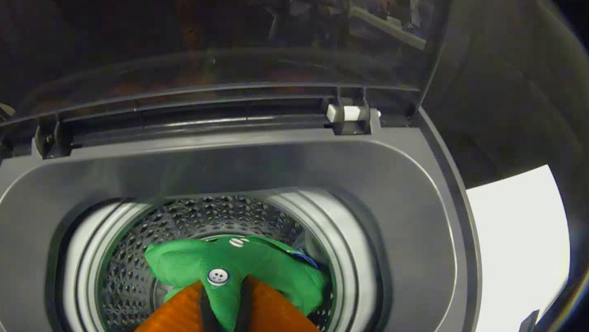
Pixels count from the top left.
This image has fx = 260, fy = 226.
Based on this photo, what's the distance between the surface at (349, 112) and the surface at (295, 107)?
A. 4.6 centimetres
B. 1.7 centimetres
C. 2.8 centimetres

A

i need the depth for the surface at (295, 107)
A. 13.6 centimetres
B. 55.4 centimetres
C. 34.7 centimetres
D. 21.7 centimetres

D

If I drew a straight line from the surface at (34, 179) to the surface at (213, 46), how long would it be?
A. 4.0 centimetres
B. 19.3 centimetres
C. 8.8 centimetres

B

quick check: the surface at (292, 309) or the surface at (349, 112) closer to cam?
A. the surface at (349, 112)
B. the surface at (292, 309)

B

